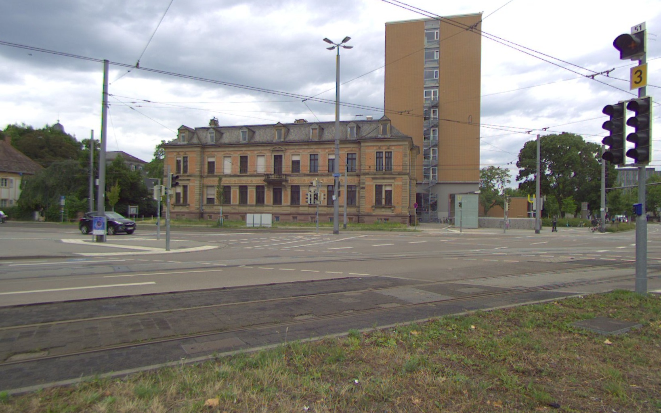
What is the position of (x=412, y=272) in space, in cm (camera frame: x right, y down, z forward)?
(204, 157, 996)

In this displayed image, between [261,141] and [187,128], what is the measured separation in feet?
40.3

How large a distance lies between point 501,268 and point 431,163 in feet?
224

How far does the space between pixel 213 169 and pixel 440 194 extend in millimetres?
42773

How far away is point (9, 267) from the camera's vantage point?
1003 cm

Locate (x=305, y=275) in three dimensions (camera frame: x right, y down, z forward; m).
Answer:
(-0.59, 1.53, 9.21)

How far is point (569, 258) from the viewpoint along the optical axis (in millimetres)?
13844

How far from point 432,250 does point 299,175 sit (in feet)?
129

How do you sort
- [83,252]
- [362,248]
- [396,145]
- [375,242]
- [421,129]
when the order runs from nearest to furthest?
[83,252] < [362,248] < [375,242] < [396,145] < [421,129]

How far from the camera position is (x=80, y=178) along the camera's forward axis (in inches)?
2280

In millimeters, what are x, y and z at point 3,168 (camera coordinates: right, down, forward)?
(-51131, -5655, 61306)

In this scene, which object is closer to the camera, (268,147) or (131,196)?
(268,147)

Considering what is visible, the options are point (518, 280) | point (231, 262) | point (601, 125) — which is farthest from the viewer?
point (231, 262)

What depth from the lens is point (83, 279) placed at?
8.43 metres

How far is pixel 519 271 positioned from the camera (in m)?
10.8

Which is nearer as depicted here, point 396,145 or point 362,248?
point 362,248

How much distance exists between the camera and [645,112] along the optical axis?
273 inches

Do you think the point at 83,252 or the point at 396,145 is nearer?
the point at 83,252

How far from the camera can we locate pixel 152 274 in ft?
29.9

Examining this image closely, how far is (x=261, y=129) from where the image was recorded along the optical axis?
57.9m

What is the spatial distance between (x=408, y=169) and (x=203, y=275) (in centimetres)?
5045

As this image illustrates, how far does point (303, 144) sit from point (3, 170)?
4799 centimetres

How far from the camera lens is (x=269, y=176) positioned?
54.3 metres
